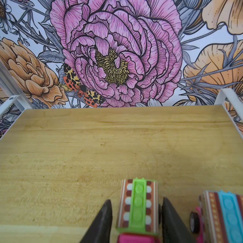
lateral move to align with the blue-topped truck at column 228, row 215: right 0.05 meters
